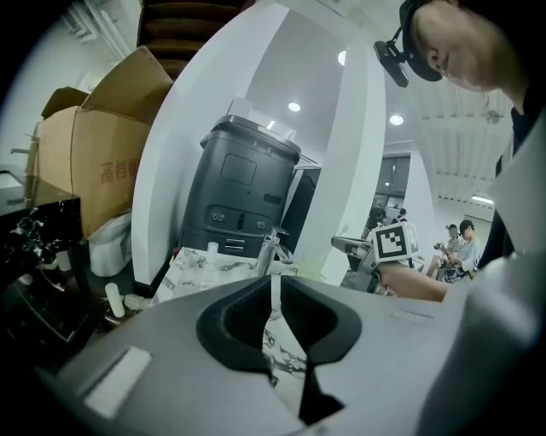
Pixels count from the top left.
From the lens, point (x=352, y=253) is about 25.8 cm away.
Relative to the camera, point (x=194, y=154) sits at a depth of 79.9 cm.
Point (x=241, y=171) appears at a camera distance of 58.2 cm.
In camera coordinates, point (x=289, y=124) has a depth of 458.0 cm.
